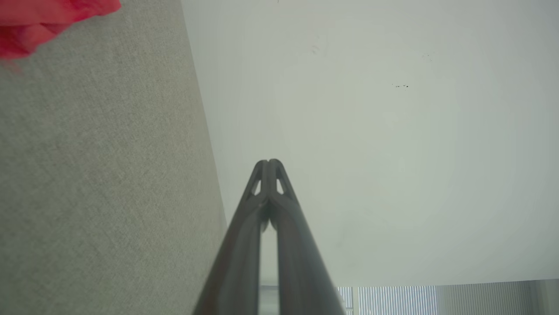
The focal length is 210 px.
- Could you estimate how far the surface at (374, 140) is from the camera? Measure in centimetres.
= 70.7
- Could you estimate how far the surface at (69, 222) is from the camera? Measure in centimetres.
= 13.9
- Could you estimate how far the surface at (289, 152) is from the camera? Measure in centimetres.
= 71.8
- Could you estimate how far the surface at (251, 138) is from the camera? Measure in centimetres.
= 68.7
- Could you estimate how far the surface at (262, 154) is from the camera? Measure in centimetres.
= 71.7
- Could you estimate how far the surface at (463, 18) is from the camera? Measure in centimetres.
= 51.7
